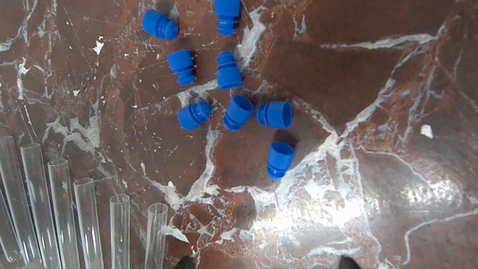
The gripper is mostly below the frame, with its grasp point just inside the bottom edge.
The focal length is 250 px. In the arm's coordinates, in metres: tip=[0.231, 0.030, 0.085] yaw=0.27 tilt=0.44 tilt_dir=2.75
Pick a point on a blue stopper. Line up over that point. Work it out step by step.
Blue stopper: at (239, 112)
Going straight down, the gripper lands at: (308, 180)
Gap right in the picture ≈ -0.042 m
Gap up in the picture ≈ 0.043 m
Picture right, in the arm's axes = (cos(yaw), sin(yaw)) = (cos(0.27), sin(0.27)) = (0.964, 0.267)
Picture up, in the arm's axes = (-sin(yaw), cos(yaw)) = (-0.267, 0.964)
Move = gap right * picture right + gap up * picture up = -0.042 * (0.964, 0.267) + 0.043 * (-0.267, 0.964) = (-0.052, 0.030) m
New position = tip + move = (0.231, 0.030) + (-0.052, 0.030) = (0.179, 0.060) m
Distance to move = sqrt((-0.052)^2 + 0.030^2) = 0.060 m
Lined up to begin with (within 0.02 m)? 0.060 >= 0.02, so no
